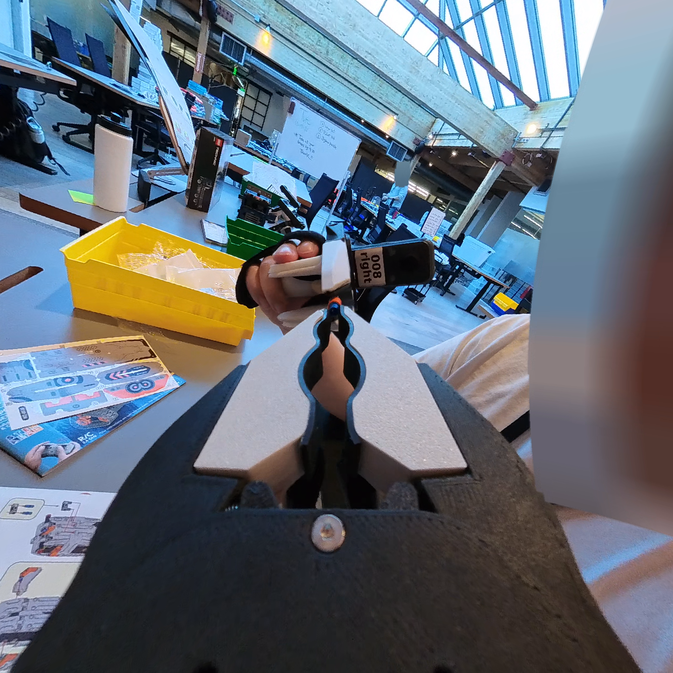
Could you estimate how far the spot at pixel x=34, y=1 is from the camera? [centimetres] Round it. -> 440 centimetres
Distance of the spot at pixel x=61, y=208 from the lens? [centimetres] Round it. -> 66 centimetres
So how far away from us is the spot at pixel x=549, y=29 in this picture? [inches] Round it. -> 178 inches
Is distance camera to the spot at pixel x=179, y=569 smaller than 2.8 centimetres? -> no
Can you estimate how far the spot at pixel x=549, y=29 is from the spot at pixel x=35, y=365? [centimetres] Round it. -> 749 centimetres
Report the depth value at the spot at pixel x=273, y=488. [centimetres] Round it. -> 7 centimetres
